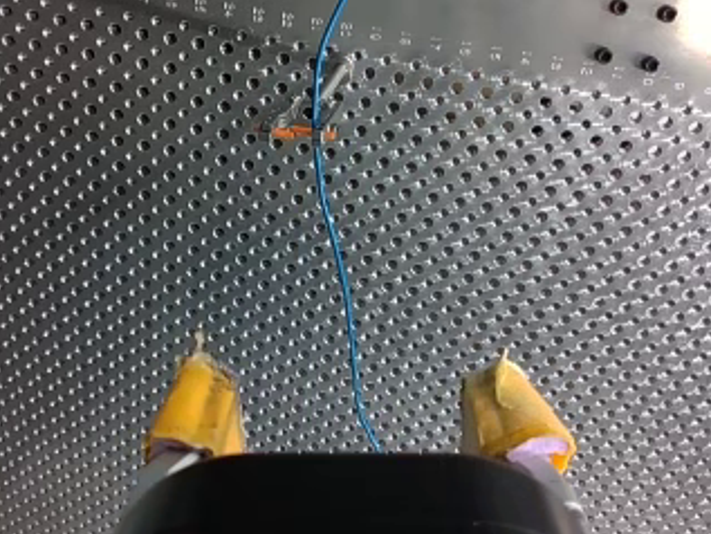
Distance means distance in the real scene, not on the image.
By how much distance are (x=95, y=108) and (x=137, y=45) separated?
62 mm

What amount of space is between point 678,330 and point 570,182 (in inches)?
5.94

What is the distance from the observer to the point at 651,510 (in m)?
0.609

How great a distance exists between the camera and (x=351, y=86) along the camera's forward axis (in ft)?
1.548

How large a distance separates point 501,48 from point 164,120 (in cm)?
24.3

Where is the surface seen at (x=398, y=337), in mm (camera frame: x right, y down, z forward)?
(35, 59, 558)

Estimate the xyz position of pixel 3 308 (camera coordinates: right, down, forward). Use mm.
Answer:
(-311, 37, 592)

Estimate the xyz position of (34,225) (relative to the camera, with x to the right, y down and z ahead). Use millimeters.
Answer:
(-262, -34, 550)

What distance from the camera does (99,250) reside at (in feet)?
1.815

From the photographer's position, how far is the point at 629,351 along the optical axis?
539 millimetres

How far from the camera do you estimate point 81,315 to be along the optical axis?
586 millimetres

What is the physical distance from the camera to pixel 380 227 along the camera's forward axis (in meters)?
0.516

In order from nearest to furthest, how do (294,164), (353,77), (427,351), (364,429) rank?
1. (353,77)
2. (294,164)
3. (427,351)
4. (364,429)

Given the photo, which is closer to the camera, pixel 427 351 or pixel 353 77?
pixel 353 77

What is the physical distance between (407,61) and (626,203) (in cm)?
18.5

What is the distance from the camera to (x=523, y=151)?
47.8cm

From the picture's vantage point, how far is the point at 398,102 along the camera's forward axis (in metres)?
0.472

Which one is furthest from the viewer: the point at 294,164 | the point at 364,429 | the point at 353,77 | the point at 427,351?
the point at 364,429

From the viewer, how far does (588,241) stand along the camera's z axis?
19.74 inches

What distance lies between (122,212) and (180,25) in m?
0.156

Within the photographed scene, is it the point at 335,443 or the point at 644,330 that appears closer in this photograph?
the point at 644,330

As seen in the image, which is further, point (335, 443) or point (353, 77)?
point (335, 443)

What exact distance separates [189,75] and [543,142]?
0.253 m
